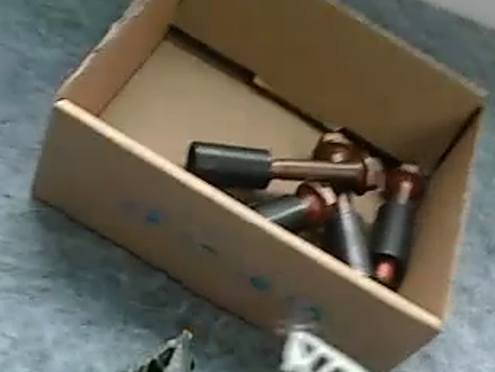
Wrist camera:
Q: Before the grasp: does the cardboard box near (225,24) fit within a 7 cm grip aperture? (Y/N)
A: N
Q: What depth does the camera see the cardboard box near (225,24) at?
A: approximately 35.1 cm
